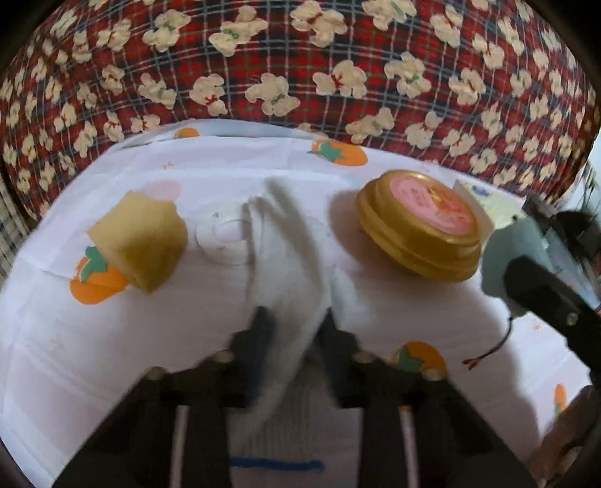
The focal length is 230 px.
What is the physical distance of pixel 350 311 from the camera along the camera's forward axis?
0.14 m

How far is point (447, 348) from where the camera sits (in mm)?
128

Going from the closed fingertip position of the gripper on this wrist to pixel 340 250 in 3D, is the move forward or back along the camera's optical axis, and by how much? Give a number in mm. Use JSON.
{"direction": "forward", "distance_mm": 49}

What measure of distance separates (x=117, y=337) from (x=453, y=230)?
0.787ft

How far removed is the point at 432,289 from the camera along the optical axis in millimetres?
160

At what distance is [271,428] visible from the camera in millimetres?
94

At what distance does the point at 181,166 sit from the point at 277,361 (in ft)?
0.89

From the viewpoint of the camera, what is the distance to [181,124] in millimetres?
310

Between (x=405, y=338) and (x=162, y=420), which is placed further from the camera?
(x=405, y=338)

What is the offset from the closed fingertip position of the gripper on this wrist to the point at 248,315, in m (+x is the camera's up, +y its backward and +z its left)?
(-0.001, -0.005, 0.028)

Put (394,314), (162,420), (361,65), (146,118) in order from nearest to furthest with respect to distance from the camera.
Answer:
(162,420)
(394,314)
(361,65)
(146,118)

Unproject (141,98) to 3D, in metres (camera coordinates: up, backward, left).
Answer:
(0.268, -0.254, 0.259)

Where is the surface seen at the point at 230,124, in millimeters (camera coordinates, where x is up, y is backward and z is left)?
(212, -312, 101)

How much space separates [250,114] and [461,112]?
0.35m

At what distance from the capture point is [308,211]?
210 millimetres

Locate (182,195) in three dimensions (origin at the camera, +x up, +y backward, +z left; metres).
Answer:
(0.066, -0.218, 0.118)

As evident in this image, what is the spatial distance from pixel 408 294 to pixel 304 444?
126 millimetres

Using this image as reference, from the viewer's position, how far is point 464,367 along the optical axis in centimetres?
11.7

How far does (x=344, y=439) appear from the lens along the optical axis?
0.301 ft

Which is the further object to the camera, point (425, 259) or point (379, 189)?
point (379, 189)

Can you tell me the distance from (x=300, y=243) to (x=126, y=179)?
0.26 metres

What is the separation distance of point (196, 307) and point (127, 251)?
0.06 metres

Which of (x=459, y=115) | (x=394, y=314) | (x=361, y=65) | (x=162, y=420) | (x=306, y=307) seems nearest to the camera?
(x=162, y=420)

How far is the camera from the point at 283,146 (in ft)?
1.03

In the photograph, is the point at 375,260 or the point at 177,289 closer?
the point at 177,289

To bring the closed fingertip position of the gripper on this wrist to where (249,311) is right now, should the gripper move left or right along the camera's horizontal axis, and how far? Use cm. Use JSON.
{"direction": "left", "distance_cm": 2.7}

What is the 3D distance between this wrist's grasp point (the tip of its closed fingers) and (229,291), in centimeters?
4.7
